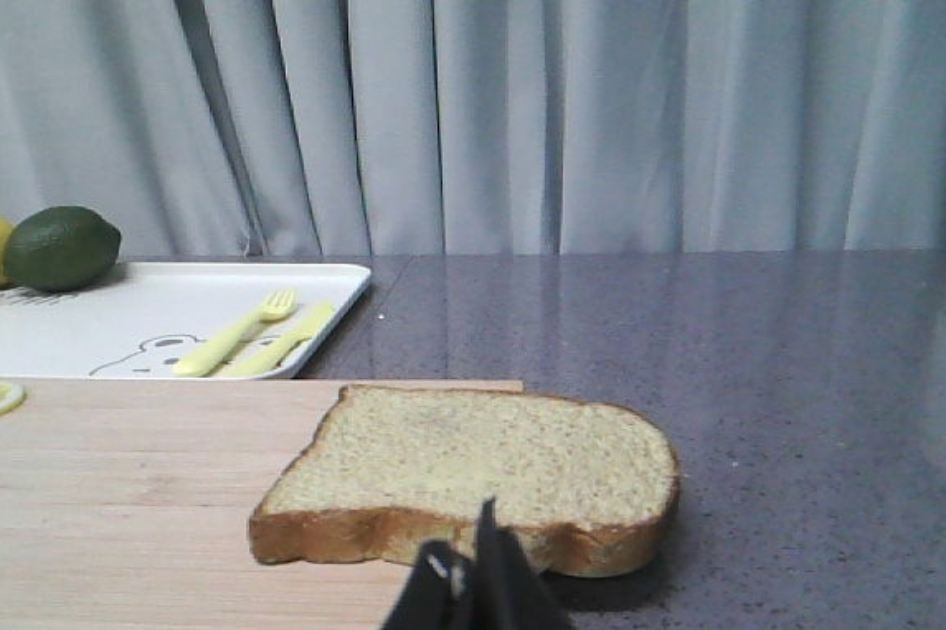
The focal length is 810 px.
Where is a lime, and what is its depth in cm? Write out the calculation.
Position in the image: (61, 248)
Edges: (62, 206), (62, 291)
Apparent size = 291 - 206 = 85 px
Actual size: about 6.6 cm
Depth = focal length * actual size / apparent size = 810 * 6.6 / 85 = 62.9 cm
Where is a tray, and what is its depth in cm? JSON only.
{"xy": [124, 329], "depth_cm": 56.8}
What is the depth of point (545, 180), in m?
0.723
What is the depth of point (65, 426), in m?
0.380
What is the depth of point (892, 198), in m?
0.692
